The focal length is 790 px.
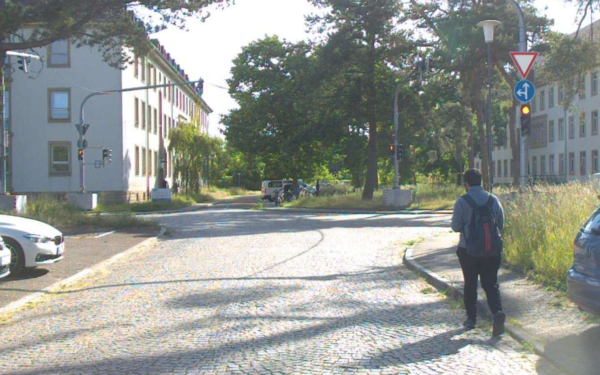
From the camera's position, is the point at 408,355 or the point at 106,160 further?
the point at 106,160

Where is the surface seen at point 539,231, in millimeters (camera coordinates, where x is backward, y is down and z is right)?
(-12130, 652, 3713)

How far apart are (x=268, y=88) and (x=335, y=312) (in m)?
53.8

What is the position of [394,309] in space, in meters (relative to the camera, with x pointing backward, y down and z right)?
(-9.94, 1.46, 1.19)

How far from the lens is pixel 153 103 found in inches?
2686

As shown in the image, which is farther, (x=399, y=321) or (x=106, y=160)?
(x=106, y=160)

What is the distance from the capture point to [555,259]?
1126 cm

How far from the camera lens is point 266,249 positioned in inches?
740

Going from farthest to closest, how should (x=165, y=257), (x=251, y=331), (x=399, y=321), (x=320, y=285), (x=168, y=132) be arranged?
(x=168, y=132), (x=165, y=257), (x=320, y=285), (x=399, y=321), (x=251, y=331)

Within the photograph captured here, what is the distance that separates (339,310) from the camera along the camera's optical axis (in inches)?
388

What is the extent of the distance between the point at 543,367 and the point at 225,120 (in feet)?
189

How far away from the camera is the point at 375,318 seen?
366 inches

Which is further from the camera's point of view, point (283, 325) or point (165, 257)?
point (165, 257)

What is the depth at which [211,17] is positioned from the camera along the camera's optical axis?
31.8 meters

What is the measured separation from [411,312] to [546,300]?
1727mm

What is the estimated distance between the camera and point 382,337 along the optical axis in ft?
26.4

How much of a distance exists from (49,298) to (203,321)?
13.5 feet

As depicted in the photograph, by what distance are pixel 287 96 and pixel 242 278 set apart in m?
48.4

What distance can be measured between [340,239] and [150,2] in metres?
8.68

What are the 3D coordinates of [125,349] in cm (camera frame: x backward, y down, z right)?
(-773, 148, -167)

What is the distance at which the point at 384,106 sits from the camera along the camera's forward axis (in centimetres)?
4706

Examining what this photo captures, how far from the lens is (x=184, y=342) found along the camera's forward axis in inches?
314

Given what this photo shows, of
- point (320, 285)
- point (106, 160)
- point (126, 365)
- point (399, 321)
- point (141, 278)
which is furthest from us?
point (106, 160)
